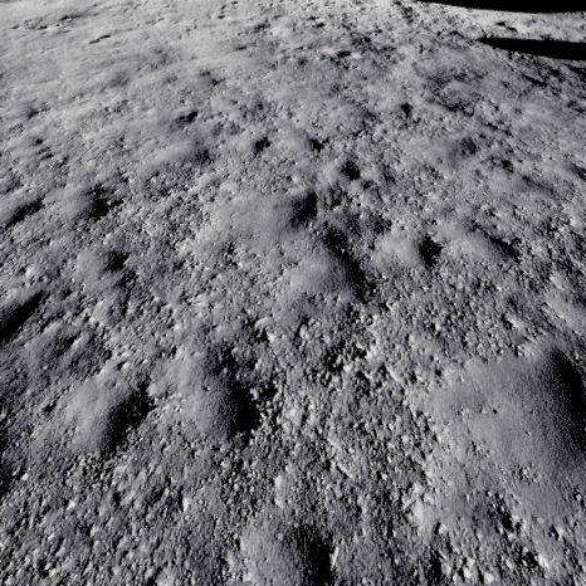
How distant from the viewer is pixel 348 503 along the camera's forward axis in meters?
3.05

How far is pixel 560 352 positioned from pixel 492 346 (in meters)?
0.67

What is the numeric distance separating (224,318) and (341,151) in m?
4.65

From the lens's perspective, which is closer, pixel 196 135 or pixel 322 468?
pixel 322 468

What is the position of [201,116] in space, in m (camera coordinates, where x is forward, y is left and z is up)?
(8.71, 1.94, 3.76)

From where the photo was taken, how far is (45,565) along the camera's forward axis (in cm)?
284

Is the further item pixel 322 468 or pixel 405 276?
pixel 405 276

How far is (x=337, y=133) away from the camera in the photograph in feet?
27.2

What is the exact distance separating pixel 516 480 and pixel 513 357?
1326 mm

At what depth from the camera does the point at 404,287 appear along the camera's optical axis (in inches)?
192

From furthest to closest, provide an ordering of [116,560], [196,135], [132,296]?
[196,135]
[132,296]
[116,560]

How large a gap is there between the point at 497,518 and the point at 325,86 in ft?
34.1

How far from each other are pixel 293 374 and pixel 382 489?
1.32 m

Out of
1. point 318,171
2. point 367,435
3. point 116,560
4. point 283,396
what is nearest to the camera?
point 116,560

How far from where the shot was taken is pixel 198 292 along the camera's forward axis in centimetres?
482

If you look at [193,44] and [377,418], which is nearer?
[377,418]

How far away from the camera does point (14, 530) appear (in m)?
3.01

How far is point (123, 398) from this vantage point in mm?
3805

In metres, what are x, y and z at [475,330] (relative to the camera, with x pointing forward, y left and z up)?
(4.36, -2.00, -0.41)

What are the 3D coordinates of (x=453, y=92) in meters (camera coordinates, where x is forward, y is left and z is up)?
(10.71, -4.25, 5.30)

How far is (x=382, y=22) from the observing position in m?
16.9

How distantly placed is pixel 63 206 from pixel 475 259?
5.97m

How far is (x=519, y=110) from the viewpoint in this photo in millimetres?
9751
